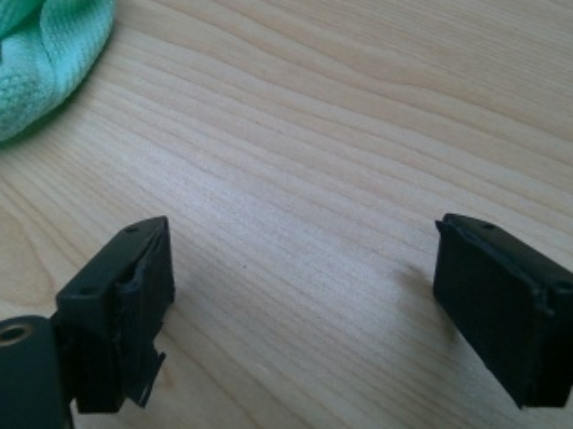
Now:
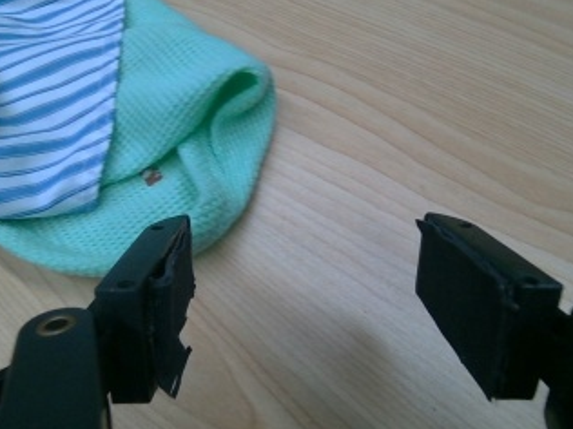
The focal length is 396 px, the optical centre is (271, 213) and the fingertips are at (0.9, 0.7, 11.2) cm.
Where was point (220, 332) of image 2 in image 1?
[29, 213]
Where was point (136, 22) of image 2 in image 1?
out of view
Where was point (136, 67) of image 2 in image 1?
out of view
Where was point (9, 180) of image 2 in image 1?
out of view
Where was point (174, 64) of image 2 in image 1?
out of view
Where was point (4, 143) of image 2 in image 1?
out of view
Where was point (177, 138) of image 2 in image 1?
[0, 31]
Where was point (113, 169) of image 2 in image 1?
out of view
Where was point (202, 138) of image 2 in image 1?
[31, 35]
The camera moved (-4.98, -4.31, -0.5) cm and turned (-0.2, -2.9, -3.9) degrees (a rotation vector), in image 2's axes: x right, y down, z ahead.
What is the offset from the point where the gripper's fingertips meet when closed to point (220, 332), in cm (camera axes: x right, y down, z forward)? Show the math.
Match in image 1: (29, 213)
Lens distortion: small
Without the rotation = (29, 213) rotated by (0.2, 2.9, 3.9) degrees = (56, 196)
Shift in x = 56 − 220 = -164 px
Pixels from centre = 56 − 271 = -215 px
Depth = (focal length × move right − pixels from centre × move ahead) ÷ shift = (396 × (-4.98) − (-215) × (-0.5)) ÷ (-164) = (-1972.08 − 107.5) ÷ (-164) = -2079.58 ÷ (-164) = 12.7 cm
Right of the camera = (x − centre x) × depth ÷ focal length = (220 − 271) × 12.7 ÷ 396 = -1.6 cm
Down from the camera = (y − centre y) × depth ÷ focal length = (332 − 213) × 12.7 ÷ 396 = 3.8 cm
Offset = (right, down, depth) − fingertips = (-1.6, 3.8, 12.7) − (0.9, 0.7, 11.2) = (-2.5, 3.1, 1.5) cm
If I closed now, would that point be between the fingertips? no
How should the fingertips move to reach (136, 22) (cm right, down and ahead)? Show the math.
Match in image 1: out of view, so can't triangulate
Estimated depth ≈ 16.7 cm
Right of the camera = (x − centre x) × depth ÷ focal length = (136 − 271) × 16.7 ÷ 396 = -5.7 cm
Down from the camera = (y − centre y) × depth ÷ focal length = (22 − 213) × 16.7 ÷ 396 = -8.1 cm
Offset = (right, down, depth) − fingertips = (-5.7, -8.1, 16.7) − (0.9, 0.7, 11.2) = (-6.6, -8.8, 5.5) cm
If I closed now, would that point be between the fingertips? no
